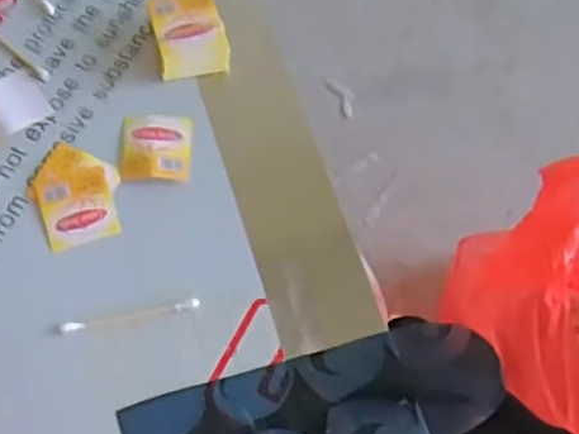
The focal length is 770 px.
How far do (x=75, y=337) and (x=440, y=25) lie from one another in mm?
838

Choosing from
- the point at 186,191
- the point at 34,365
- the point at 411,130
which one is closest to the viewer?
the point at 34,365

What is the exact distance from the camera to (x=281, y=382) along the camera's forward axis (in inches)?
15.57

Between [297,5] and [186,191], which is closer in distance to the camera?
[186,191]

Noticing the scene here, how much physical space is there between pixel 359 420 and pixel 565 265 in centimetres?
31.8

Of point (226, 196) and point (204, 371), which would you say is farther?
point (226, 196)

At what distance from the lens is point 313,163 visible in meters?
0.458

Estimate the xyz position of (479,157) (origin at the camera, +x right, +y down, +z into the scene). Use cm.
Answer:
(23.2, -7.3, 98.3)

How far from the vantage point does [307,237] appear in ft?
1.449

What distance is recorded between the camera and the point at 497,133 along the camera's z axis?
99.9 centimetres

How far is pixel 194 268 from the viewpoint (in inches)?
16.29

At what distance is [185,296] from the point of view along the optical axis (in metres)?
0.406

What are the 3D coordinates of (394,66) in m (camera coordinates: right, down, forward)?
(0.138, -0.200, 1.052)

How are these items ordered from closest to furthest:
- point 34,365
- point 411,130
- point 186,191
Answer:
point 34,365 → point 186,191 → point 411,130

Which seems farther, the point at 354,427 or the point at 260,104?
the point at 260,104

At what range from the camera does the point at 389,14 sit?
1.087 metres

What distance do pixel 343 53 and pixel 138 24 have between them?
59.8 cm

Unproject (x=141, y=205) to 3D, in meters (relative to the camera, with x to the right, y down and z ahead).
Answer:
(-0.083, -0.006, 0.426)

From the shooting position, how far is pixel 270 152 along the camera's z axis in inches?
18.03

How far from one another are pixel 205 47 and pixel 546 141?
0.638 m

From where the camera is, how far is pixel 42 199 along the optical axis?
42.3 centimetres

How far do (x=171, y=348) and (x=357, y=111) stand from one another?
0.668 m

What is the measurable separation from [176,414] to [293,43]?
0.719m
